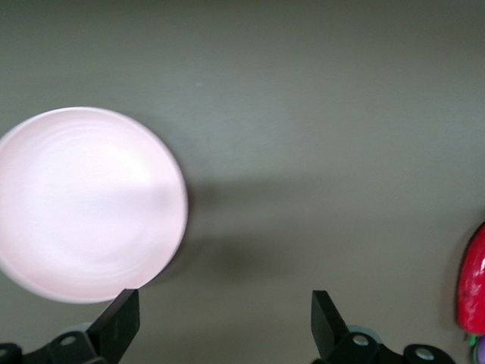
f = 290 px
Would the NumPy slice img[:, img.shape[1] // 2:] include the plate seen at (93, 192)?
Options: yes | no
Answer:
no
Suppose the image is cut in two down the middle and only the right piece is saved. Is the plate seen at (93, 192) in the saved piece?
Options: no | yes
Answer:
no
